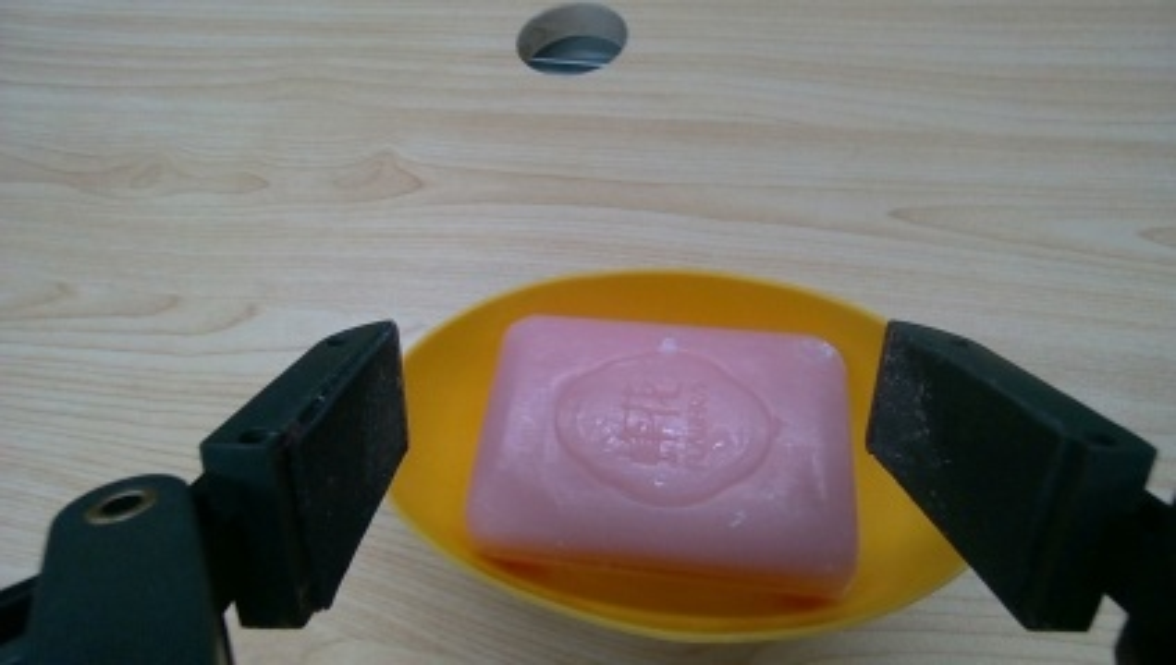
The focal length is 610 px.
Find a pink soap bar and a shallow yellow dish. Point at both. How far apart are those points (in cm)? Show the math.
Pink soap bar: pixel (664, 464), depth ~ 12.0 cm
Shallow yellow dish: pixel (683, 608), depth ~ 11.5 cm
Gap across the image ~ 2.7 cm
Depth gap = 12.0 - 11.5 = 0.5 cm
Distance = sqrt(gap across the image**2 + depth gap**2) = sqrt(2.7**2 + 0.5**2) = 2.7 cm
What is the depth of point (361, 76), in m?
0.271
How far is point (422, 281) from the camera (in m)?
0.214
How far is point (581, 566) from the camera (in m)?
0.117
